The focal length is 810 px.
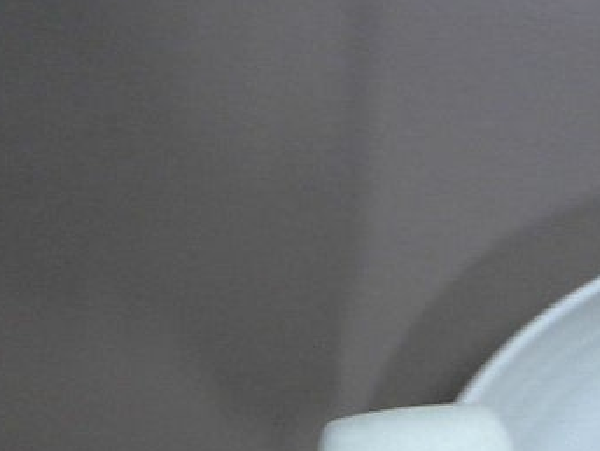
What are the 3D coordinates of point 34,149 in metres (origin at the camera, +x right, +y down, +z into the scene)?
(-0.078, -0.022, 0.247)

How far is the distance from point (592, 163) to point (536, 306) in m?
0.047

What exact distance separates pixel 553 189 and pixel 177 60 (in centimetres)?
11.9

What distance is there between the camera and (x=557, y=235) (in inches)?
9.50

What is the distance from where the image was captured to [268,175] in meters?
0.245

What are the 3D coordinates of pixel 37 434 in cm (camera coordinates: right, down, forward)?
(-7.7, 6.2, 24.8)

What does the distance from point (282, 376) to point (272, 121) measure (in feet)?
0.250

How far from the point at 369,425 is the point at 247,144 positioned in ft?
0.381

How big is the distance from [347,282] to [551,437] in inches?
3.00

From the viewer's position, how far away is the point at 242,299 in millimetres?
245

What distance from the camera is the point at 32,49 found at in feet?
0.810

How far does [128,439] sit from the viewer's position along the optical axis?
0.811 ft

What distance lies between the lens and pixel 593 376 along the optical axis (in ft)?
0.773

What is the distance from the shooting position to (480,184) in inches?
9.54

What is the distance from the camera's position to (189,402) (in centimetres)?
24.6

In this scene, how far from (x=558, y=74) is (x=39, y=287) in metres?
0.168

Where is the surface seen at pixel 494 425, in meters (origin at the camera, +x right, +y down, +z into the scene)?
(0.036, 0.038, 0.150)

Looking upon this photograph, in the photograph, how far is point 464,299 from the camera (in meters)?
0.242
